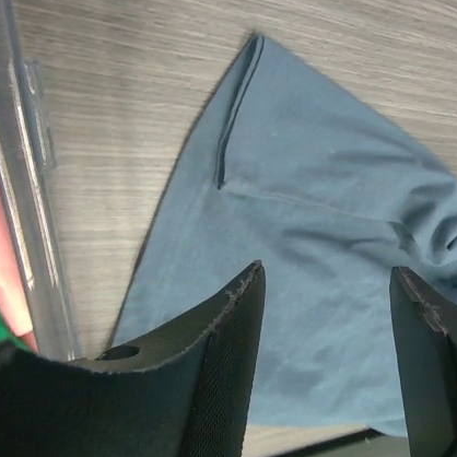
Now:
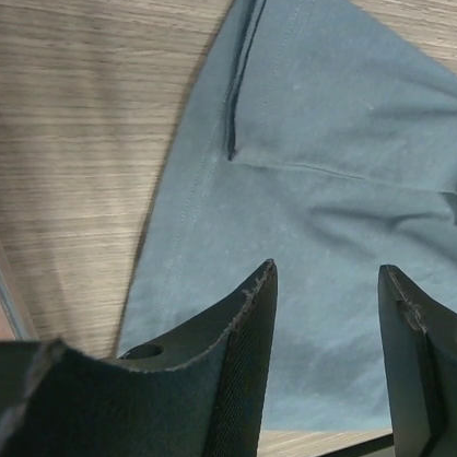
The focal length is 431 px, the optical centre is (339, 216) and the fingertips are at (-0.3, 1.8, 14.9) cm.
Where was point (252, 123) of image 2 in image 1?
[238, 161]
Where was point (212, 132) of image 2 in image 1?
[205, 167]
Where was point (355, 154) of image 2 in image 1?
[319, 188]
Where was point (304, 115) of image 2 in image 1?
[279, 156]
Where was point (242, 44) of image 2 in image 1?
[234, 101]
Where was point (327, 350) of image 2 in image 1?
[295, 358]
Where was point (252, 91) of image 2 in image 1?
[239, 136]
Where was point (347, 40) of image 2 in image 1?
[315, 101]
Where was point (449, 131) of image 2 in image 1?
[395, 173]
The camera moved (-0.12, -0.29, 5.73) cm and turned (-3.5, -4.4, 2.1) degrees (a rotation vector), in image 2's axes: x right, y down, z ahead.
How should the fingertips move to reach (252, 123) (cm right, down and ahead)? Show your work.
In image 1: (238, 161)
Lens distortion: small
Corrected for the turn = (238, 161) rotated by (3.5, 4.4, -2.1) degrees = (269, 138)
Disparity in x = 269 - 252 = 17 px
Pixels from centre = 269 - 339 = -70 px
Depth = (focal length * move right - pixels from centre * move ahead) / disparity = (431 * (-0.12) - (-70) * 5.73) / 17 = (-51.72 - (-401.1)) / 17 = 349.38 / 17 = 20.6 cm
Right of the camera = (x - centre x) * depth / focal length = (252 - 339) * 20.6 / 431 = -4.2 cm
Down from the camera = (y - centre y) * depth / focal length = (123 - 216) * 20.6 / 431 = -4.4 cm
From the fingertips = (right, down, depth) - fingertips = (-4.2, -4.4, 20.6) - (-0.3, 1.8, 14.9) = (-3.9, -6.2, 5.7) cm
Between the fingers? no
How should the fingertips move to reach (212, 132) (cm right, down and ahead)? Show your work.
In image 1: (205, 167)
Lens distortion: small
Corrected for the turn = (205, 167) rotated by (3.5, 4.4, -2.1) degrees = (237, 146)
Disparity in x = 237 - 212 = 25 px
Pixels from centre = 237 - 339 = -102 px
Depth = (focal length * move right - pixels from centre * move ahead) / disparity = (431 * (-0.12) - (-102) * 5.73) / 25 = (-51.72 - (-584.46)) / 25 = 532.74 / 25 = 21.3 cm
Right of the camera = (x - centre x) * depth / focal length = (212 - 339) * 21.3 / 431 = -6.3 cm
Down from the camera = (y - centre y) * depth / focal length = (132 - 216) * 21.3 / 431 = -4.2 cm
From the fingertips = (right, down, depth) - fingertips = (-6.3, -4.2, 21.3) - (-0.3, 1.8, 14.9) = (-6.0, -6.0, 6.4) cm
Between the fingers? no
